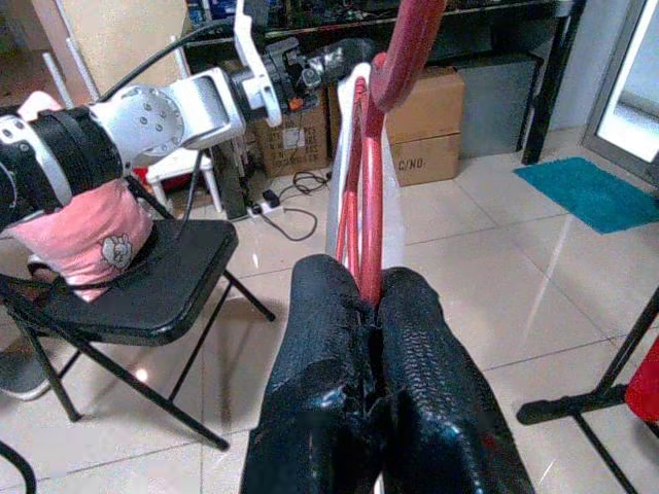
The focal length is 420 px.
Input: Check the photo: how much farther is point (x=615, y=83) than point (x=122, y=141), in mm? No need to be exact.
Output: 1448 millimeters
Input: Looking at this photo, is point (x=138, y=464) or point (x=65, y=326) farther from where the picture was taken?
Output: point (x=138, y=464)
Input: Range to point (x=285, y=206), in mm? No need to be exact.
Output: 1796 millimeters
